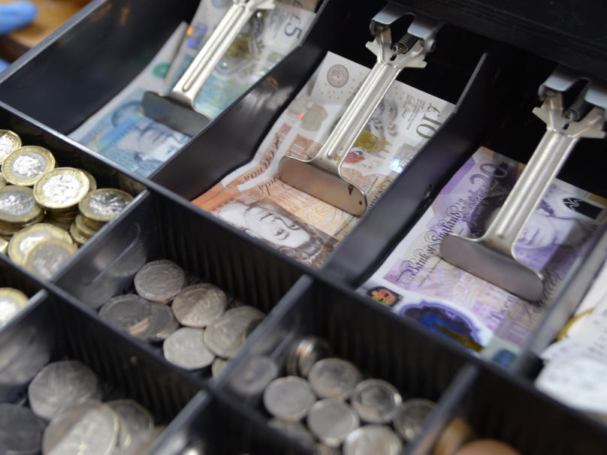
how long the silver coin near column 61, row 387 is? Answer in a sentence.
In real life, the silver coin near column 61, row 387 is about 2.7 cm long.
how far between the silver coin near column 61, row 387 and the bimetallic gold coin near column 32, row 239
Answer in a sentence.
distance from the silver coin near column 61, row 387 to the bimetallic gold coin near column 32, row 239 is roughly 6.2 cm
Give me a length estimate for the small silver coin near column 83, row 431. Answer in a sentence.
The longest visible dimension of the small silver coin near column 83, row 431 is 2.8 cm.
